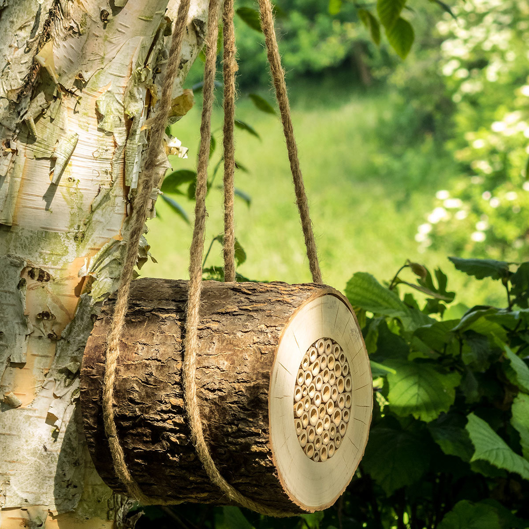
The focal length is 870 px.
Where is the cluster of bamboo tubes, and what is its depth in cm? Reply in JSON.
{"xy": [322, 399], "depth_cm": 76.6}
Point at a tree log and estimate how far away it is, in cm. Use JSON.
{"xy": [226, 393], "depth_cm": 70.8}
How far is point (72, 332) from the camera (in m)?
0.803
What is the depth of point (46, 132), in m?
0.783
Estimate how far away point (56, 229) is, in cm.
79.8
